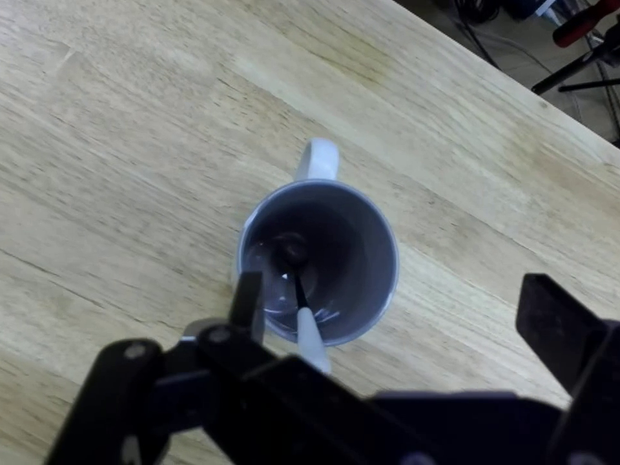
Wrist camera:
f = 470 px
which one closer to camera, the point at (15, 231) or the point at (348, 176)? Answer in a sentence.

Between the point at (15, 231) and the point at (348, 176), the one closer to the camera is the point at (15, 231).

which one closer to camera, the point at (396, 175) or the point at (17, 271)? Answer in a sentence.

Between the point at (396, 175) and the point at (17, 271), the one closer to the camera is the point at (17, 271).

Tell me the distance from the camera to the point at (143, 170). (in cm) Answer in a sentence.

The distance between the lens and the point at (143, 170) is 34.7 centimeters.

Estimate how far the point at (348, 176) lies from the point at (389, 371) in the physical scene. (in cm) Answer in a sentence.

The distance from the point at (389, 371) to the point at (348, 176) is 15.8 centimeters.

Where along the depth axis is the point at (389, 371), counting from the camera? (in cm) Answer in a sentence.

The point at (389, 371) has a depth from the camera of 37.0 centimeters.

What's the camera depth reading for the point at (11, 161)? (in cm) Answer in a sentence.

The point at (11, 161) appears at a camera distance of 32.6 centimeters.

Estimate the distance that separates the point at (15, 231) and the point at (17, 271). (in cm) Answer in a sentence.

The point at (15, 231) and the point at (17, 271) sit about 2.7 centimeters from each other.

